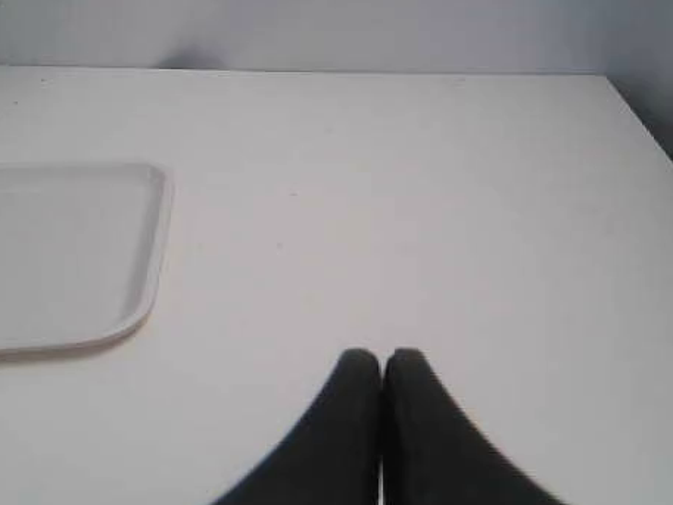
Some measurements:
What depth does the camera see the spot at (607, 352) at in inches? Return JSON.
=> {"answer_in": 15.7}
Report the depth value at the spot at (2, 267). [inches] Return JSON.
=> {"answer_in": 17.9}
Going by depth from the camera, is the spot at (663, 2) the nearer one relative to the spot at (268, 421)? Return JSON.
=> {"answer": false}
Give me the depth of the spot at (211, 333). [inches] Return JSON.
=> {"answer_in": 16.0}
I'm trying to figure out if the spot at (576, 334) or the spot at (155, 443) is closer to the camera. Which? Return JSON.
=> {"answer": "spot at (155, 443)"}
